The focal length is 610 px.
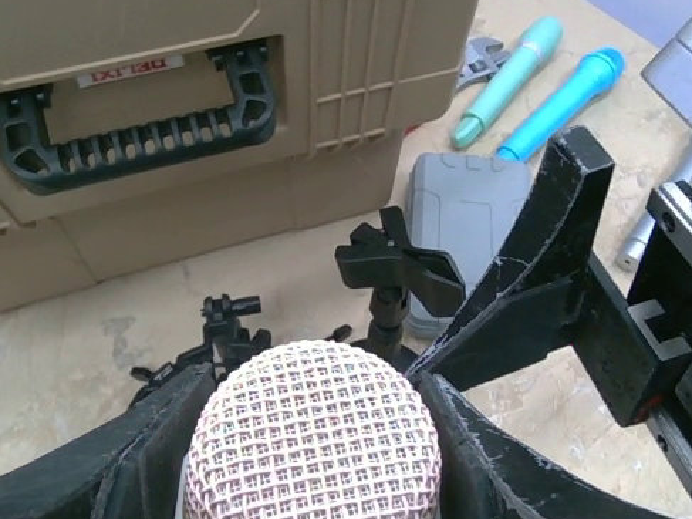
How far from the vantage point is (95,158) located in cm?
30.5

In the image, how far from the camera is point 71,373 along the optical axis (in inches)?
21.40

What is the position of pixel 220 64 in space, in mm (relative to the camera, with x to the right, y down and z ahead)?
(-69, -107, 341)

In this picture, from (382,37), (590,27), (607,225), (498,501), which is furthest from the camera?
(590,27)

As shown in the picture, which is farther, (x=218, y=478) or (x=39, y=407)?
(x=39, y=407)

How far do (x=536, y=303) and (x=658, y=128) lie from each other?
625 mm

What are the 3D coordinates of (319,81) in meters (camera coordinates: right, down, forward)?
(-0.016, -0.107, 0.374)

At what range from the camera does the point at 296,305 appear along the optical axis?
0.585 m

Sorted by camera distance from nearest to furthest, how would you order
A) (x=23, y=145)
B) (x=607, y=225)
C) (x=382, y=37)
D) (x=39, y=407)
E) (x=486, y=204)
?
(x=23, y=145)
(x=382, y=37)
(x=39, y=407)
(x=486, y=204)
(x=607, y=225)

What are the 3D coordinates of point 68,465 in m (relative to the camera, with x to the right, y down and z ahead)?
(-0.039, 0.029, 0.085)

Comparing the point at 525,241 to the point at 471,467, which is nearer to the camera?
the point at 471,467

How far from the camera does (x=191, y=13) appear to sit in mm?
304

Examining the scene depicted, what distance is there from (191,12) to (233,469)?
264mm

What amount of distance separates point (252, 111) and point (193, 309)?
0.297 m

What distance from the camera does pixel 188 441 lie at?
0.119 metres

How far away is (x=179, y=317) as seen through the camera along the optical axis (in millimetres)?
577

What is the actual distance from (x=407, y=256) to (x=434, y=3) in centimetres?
14.7

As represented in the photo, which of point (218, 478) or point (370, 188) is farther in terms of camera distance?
point (370, 188)

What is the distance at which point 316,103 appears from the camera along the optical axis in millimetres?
388

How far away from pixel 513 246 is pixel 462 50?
237 mm

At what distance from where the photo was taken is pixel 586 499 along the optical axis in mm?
75

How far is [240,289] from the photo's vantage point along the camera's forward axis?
59.3 cm
